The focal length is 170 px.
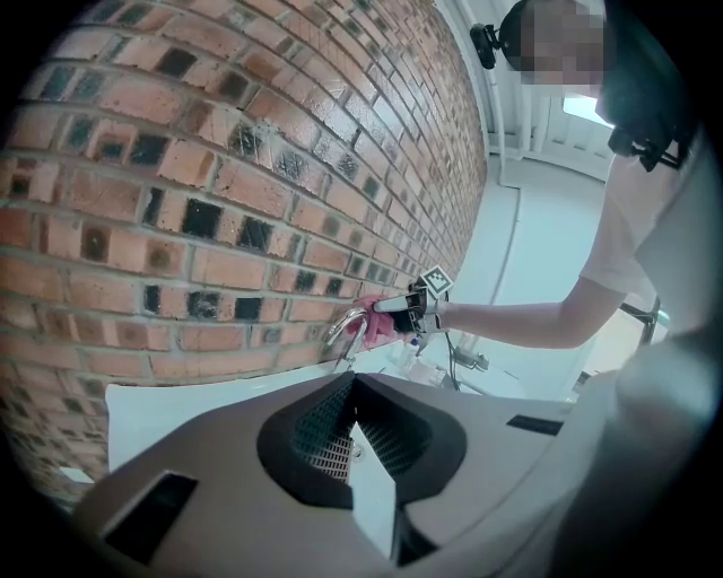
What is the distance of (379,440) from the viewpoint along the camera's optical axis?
0.250ft

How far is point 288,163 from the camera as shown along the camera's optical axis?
216 millimetres

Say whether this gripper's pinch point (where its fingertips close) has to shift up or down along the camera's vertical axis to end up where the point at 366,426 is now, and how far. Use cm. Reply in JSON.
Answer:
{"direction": "down", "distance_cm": 3.4}

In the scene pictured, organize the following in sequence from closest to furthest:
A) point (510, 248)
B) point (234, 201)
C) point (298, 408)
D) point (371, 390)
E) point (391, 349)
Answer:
point (298, 408), point (371, 390), point (234, 201), point (391, 349), point (510, 248)

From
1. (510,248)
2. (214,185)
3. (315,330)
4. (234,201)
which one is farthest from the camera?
(510,248)

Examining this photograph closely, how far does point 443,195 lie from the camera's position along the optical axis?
0.644 meters

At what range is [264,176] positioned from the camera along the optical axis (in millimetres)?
202

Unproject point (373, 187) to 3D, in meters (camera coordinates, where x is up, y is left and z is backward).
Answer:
(0.226, -0.033, -0.356)

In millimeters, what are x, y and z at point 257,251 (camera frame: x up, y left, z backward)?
(55, 158, -238)

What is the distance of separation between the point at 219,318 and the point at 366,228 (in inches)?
13.78

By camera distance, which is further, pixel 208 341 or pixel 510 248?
pixel 510 248

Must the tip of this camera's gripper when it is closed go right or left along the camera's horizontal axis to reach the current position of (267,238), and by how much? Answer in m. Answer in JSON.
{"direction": "left", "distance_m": 0.152}

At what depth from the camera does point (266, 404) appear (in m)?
0.063

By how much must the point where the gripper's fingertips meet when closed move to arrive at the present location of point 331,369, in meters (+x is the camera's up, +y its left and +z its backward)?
(-0.194, 0.089, -0.362)

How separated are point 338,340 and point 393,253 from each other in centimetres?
31.3

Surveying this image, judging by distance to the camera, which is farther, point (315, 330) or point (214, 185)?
point (315, 330)

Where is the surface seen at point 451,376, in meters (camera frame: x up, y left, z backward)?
(-0.351, -0.360, -0.571)

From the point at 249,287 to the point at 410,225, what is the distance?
1.617 ft

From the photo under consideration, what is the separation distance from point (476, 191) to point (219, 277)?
1.613 metres

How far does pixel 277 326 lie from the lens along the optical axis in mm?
316

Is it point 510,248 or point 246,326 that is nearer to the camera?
point 246,326

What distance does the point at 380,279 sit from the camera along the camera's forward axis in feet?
1.698

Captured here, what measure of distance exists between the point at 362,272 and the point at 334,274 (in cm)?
9.1

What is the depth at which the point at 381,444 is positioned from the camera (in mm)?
74

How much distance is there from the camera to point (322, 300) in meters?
0.380

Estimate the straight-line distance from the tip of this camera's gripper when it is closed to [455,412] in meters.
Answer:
0.064

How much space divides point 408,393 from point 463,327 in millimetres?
378
